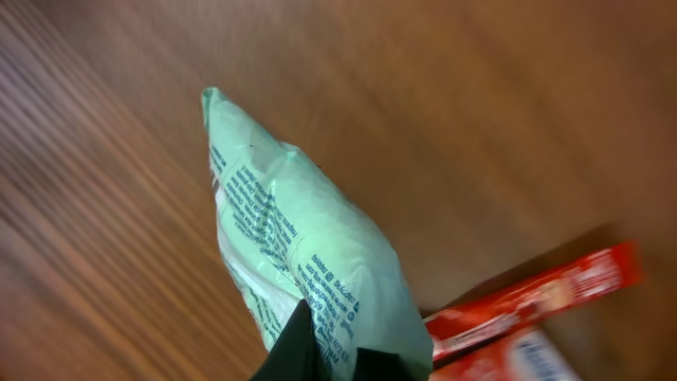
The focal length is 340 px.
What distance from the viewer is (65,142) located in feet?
0.704

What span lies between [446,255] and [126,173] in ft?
0.684

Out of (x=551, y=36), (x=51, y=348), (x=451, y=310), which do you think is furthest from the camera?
(x=51, y=348)

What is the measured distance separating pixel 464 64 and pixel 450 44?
14mm

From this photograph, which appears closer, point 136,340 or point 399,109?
point 399,109

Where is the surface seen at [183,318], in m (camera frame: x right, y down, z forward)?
(-0.103, 0.087, 0.231)

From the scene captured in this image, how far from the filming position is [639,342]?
21.7 cm

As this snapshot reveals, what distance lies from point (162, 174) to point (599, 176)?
26.6 centimetres

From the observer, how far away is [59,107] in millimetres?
211

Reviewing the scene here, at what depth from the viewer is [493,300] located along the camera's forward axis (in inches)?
8.51

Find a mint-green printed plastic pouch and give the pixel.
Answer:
(307,264)

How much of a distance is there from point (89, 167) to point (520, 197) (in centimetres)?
26.9

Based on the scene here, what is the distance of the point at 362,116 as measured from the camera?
0.203 m

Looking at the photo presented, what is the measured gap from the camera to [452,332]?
0.221 meters

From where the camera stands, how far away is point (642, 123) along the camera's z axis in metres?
0.196

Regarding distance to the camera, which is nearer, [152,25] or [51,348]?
[152,25]

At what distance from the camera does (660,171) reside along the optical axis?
200mm

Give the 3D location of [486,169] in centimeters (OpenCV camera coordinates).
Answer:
(9.0, -1.2, 20.4)
